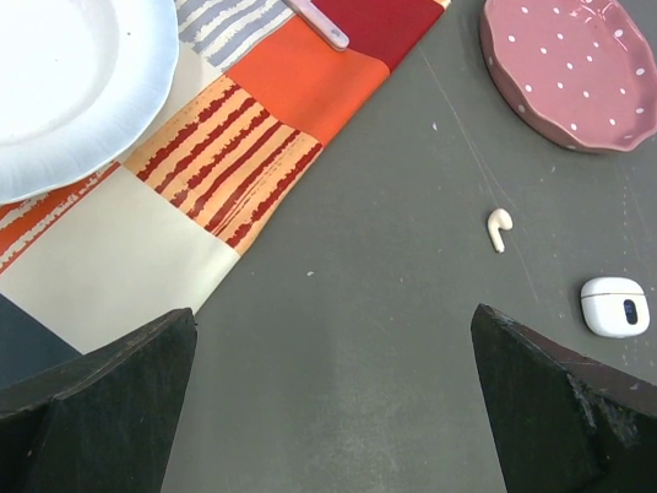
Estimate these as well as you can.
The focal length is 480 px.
Query: How far away from the viewer does the white bowl located at (28, 72) sit?
Result: 0.261 m
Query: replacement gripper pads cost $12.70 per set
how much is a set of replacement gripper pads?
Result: A set of replacement gripper pads costs $12.70.
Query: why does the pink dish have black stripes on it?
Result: it doesn't, it has white dots
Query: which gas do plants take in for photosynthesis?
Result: carbon dioxide
Query: What's the depth of the striped mat located at (235, 149) in this frame?
Result: 0.298 m
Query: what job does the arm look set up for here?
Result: probably picking up the loose earbud
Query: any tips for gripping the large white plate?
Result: pinch the rim gently, keep it level
